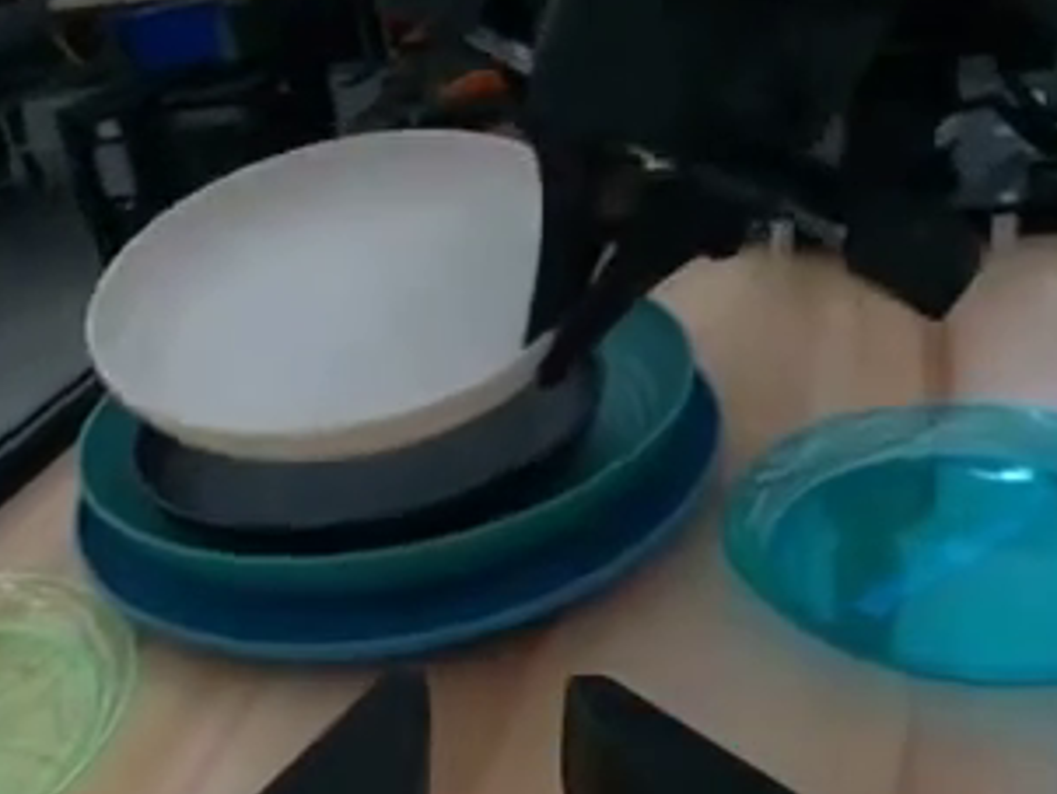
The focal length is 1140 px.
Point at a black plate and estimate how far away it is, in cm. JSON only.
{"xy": [281, 508], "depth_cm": 39.7}
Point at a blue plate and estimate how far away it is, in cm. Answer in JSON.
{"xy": [236, 620], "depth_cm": 38.0}
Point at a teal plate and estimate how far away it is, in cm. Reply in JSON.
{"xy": [649, 344], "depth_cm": 45.4}
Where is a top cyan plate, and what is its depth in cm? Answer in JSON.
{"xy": [988, 543], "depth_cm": 37.4}
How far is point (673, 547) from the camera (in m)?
0.406
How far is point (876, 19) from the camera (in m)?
0.267
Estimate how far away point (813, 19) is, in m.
0.262
